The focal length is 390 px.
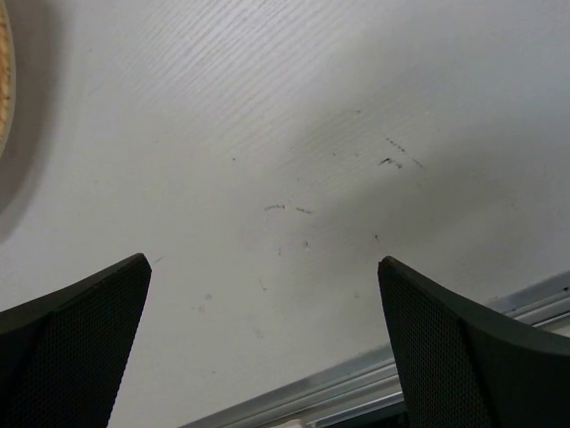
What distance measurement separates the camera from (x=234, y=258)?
1.006 ft

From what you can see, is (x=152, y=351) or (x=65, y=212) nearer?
(x=65, y=212)

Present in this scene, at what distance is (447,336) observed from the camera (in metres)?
0.089

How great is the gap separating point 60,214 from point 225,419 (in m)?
0.247

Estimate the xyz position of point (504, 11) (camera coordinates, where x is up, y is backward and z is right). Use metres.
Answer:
(0.112, -0.215, 0.121)

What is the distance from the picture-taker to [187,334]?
345 mm

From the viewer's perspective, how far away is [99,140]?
0.295 metres

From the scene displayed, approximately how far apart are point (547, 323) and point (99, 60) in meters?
0.368

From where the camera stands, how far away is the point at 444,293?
0.101 metres

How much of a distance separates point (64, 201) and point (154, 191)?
8.7 cm

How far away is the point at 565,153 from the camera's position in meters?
0.233

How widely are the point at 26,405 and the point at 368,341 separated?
0.879ft

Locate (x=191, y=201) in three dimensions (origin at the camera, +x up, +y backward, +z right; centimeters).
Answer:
(1.0, -29.7, -7.2)

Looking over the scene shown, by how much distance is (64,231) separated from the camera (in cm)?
33.3

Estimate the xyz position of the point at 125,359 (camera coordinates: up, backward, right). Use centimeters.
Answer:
(-4.7, -12.4, -5.2)

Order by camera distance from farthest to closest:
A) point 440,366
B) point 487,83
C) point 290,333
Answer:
point 290,333
point 487,83
point 440,366

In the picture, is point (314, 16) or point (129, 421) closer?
point (314, 16)

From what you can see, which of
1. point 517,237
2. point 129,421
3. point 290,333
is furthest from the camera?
point 129,421

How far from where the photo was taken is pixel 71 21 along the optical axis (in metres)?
0.267

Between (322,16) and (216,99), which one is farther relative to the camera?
(216,99)

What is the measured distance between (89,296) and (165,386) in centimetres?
31.8

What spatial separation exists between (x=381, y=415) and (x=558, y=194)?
0.733ft

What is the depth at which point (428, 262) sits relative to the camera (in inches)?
10.83
